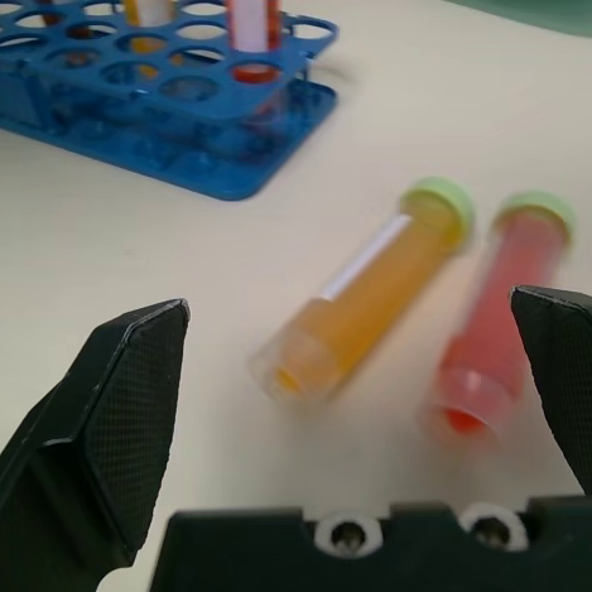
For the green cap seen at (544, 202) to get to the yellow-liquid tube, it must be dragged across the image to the left.
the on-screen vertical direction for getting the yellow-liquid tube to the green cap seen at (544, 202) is up
